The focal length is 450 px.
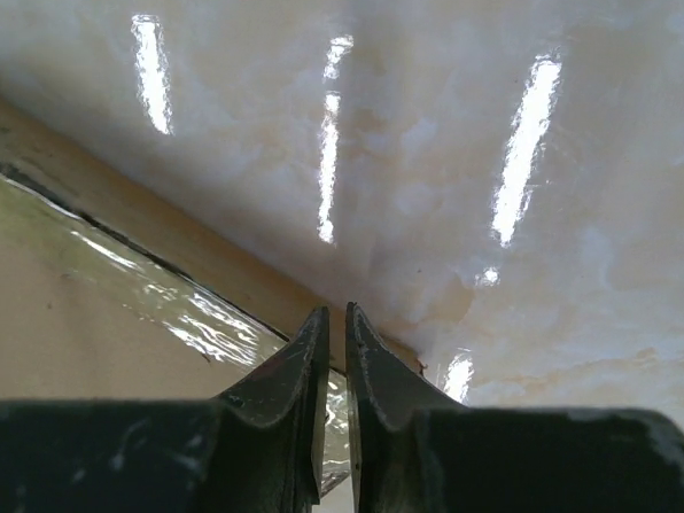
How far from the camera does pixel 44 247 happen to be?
0.158m

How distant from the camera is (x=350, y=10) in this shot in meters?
0.128

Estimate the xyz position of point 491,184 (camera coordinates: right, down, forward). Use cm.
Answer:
(4.9, -2.4, 14.7)

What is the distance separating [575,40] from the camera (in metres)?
0.124

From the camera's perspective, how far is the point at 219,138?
15.1cm

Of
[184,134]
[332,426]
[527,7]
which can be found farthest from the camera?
[332,426]

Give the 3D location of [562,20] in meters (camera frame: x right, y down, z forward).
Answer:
(0.061, -0.065, 0.122)

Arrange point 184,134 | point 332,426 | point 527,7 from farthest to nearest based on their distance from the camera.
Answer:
point 332,426, point 184,134, point 527,7

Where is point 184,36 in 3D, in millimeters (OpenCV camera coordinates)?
(-48, -68, 137)

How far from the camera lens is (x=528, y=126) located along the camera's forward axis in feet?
0.448

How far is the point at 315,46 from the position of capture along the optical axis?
5.25 inches

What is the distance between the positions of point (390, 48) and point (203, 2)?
0.187 ft

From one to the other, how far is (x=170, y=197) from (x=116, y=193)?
0.059 feet

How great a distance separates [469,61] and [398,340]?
0.349 ft

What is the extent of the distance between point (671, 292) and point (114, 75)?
0.205 metres

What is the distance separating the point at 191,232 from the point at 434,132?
94mm

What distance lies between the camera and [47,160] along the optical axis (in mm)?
150

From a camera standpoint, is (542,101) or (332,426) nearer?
(542,101)

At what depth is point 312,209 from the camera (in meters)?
0.160

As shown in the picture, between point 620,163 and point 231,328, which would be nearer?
point 620,163

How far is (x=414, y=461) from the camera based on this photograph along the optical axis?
0.033 m

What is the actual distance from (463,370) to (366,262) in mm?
64

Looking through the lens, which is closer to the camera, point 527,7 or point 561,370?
point 527,7
